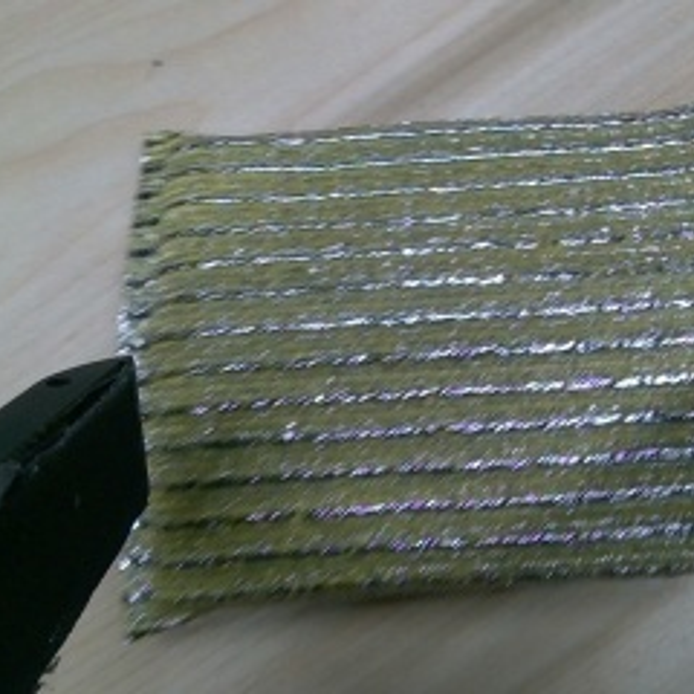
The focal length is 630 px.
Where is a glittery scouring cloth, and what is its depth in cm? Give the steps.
Location: (467, 316)
Endpoints: (462, 123), (492, 581)
Span in pixels = sqrt((492 - 462)^2 + (581 - 123)^2) = 459 px
True span ≈ 9.3 cm
Depth = focal length * true span / span in pixels = 630 * 9.3 / 459 = 12.8 cm
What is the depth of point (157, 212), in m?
0.132
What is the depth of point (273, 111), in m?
0.137
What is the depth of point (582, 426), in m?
0.121
